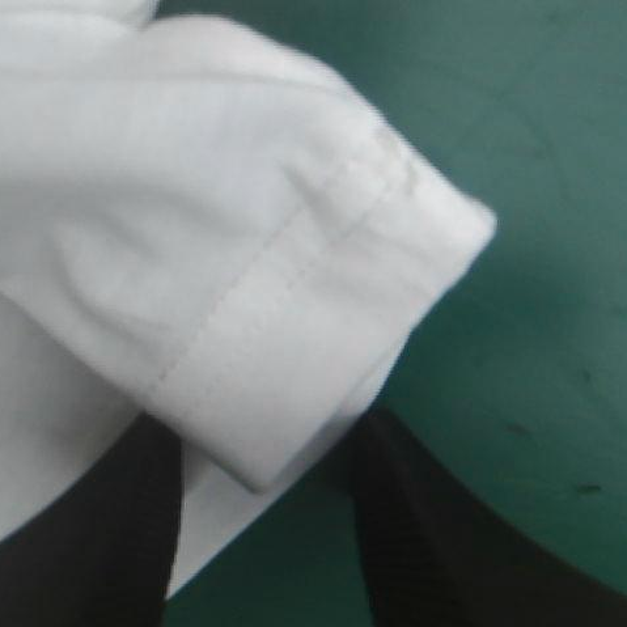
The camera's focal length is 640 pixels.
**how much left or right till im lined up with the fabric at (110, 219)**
left 0.9 inches

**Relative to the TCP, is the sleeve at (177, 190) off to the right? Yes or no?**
no

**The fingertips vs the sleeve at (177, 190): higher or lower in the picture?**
lower

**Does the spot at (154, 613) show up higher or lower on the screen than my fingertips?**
lower

